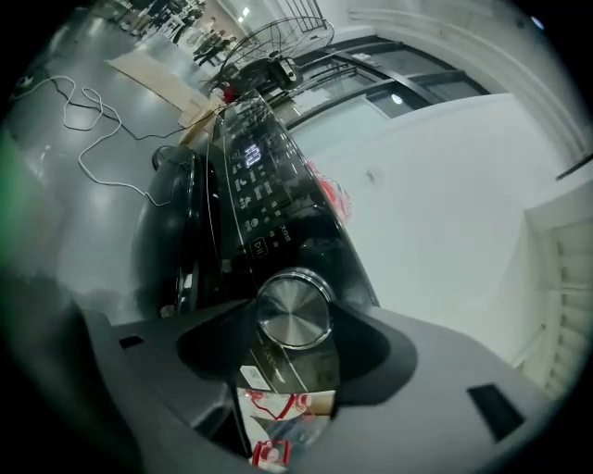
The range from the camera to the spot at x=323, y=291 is 9.5 cm.
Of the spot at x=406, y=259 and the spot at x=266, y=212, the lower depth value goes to the spot at x=266, y=212.
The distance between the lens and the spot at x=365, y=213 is 79.0 cm.
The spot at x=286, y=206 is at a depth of 13.1 cm.
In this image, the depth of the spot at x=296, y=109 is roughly 161.9 cm.
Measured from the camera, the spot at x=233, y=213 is 15.6 cm away.
